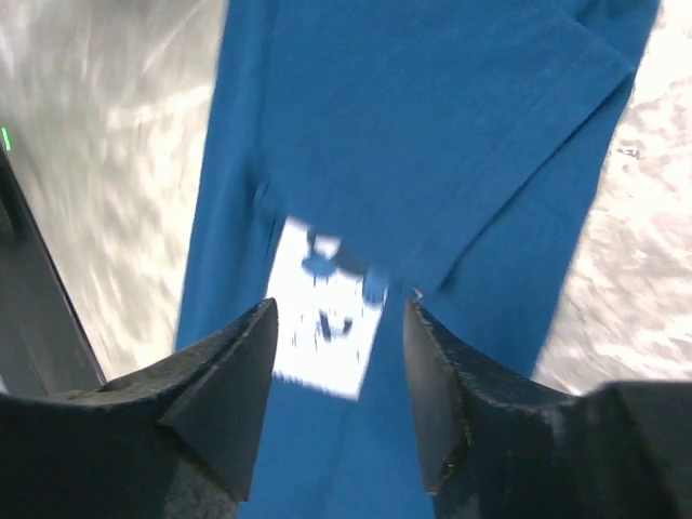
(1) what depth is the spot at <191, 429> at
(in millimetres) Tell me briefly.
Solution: From the viewpoint of this photo, the spot at <191, 429> is 74mm away.
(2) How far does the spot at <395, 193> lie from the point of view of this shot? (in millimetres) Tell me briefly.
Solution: The spot at <395, 193> lies at roughly 258mm from the camera.
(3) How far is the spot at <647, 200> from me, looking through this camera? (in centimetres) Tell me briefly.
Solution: From where the picture was taken, the spot at <647, 200> is about 22cm away.
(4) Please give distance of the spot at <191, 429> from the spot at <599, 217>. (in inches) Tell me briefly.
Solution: The segment joining the spot at <191, 429> and the spot at <599, 217> has a length of 9in.
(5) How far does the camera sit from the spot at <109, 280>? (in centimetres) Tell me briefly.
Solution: The spot at <109, 280> lies at roughly 35cm from the camera.
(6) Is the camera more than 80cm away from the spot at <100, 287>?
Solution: No
